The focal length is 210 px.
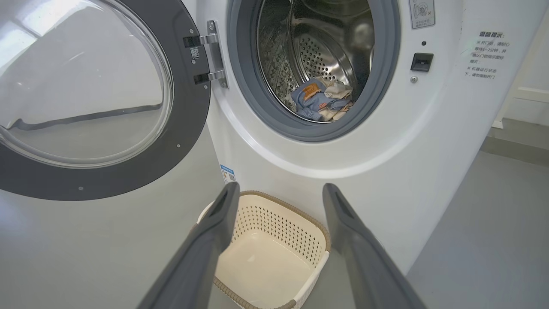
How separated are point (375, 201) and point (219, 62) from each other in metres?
0.419

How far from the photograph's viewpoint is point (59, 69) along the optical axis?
30.2 cm

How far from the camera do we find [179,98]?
0.430 metres

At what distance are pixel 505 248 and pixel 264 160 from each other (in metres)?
0.639

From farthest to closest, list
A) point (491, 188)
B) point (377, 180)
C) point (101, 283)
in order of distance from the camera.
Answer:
point (491, 188) → point (101, 283) → point (377, 180)

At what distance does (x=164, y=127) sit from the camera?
1.419ft

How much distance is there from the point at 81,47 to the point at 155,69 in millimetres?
106

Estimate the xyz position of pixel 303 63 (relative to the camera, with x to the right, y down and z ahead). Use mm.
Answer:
(93, -292, 676)

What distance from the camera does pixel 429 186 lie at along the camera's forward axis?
30.6cm

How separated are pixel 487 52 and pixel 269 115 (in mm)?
345

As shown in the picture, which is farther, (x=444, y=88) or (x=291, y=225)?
(x=291, y=225)

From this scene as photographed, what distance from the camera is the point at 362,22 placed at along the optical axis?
544 mm

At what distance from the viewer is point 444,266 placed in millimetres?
470

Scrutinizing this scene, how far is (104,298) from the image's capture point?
47.0 cm

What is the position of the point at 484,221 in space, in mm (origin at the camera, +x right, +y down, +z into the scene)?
(585, 189, 563)

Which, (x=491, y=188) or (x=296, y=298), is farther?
(x=491, y=188)

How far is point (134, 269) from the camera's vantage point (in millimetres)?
523

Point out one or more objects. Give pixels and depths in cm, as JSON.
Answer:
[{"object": "basket", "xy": [319, 233], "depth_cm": 44.1}]
